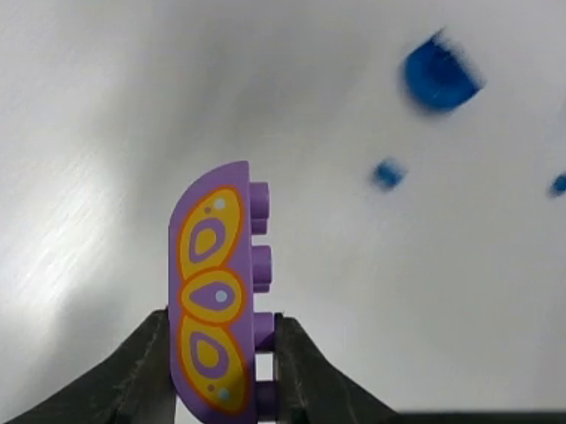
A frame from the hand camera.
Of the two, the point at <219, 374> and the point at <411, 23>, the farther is the point at <411, 23>.
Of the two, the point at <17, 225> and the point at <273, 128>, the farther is the point at <273, 128>.
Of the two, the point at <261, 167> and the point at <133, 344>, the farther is the point at <261, 167>.
